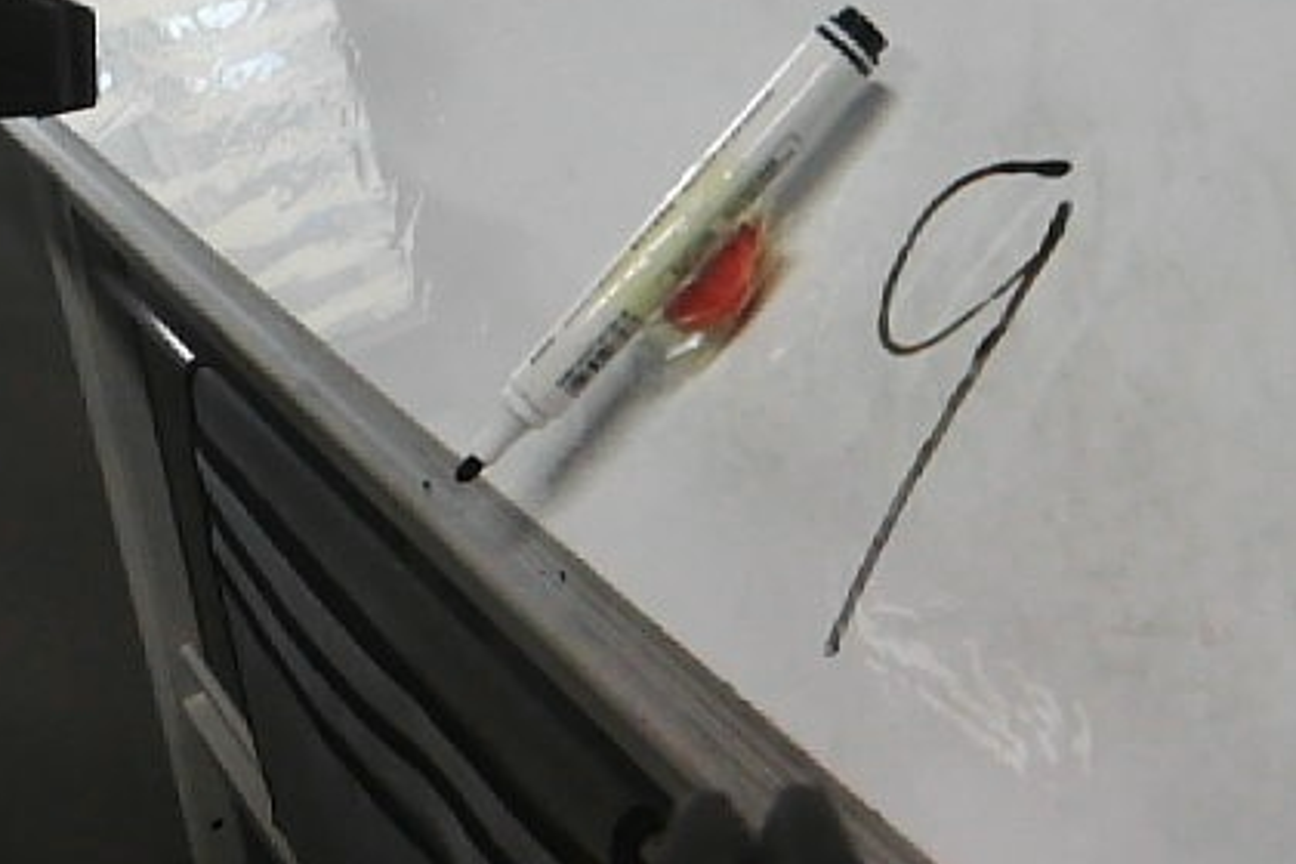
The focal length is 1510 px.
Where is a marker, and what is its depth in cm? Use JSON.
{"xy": [813, 91], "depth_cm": 33.3}
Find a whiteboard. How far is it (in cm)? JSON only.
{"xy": [1285, 658], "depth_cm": 24.3}
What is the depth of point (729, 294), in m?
0.343
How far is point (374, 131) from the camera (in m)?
0.485
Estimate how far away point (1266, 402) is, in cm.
26.1
